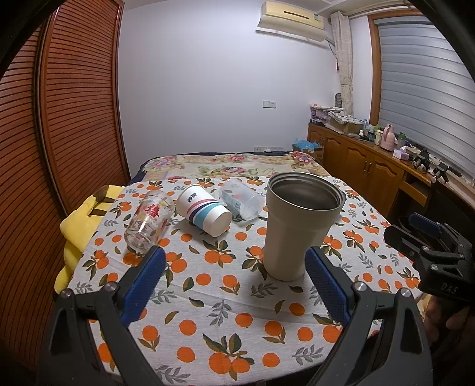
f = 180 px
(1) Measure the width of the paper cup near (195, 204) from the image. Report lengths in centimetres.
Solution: About 5.6 cm
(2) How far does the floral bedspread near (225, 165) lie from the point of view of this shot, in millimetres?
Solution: About 1324 mm
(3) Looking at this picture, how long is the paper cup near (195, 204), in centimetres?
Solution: About 10.1 cm
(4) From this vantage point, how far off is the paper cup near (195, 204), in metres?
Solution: About 0.301 m
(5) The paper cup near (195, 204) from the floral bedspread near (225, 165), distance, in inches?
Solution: About 41.4 in
